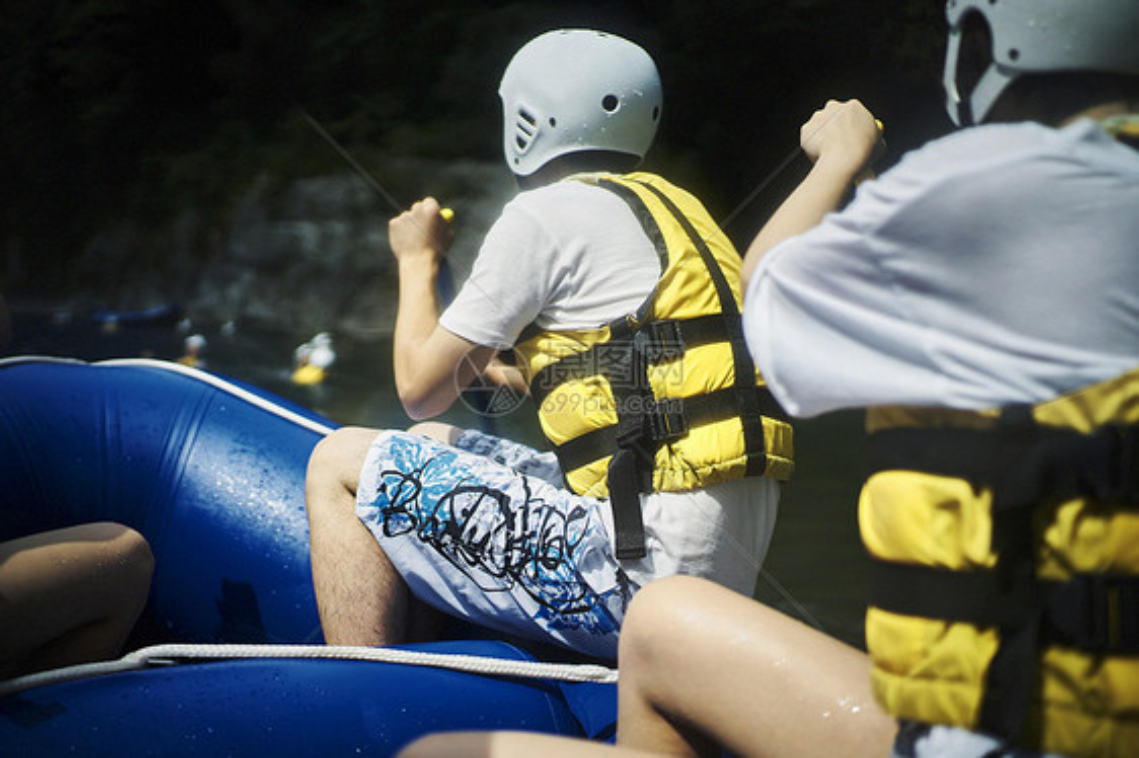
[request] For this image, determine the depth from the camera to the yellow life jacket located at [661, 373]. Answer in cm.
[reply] roughly 257.6 centimeters
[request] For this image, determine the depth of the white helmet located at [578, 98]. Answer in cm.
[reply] roughly 285.1 centimeters
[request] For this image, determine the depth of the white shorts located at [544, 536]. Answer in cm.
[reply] roughly 260.0 centimeters
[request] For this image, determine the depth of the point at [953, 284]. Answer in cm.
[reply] roughly 183.1 centimeters
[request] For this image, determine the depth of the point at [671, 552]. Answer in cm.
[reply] roughly 255.8 centimeters
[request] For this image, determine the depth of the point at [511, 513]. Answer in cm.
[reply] roughly 262.2 centimeters
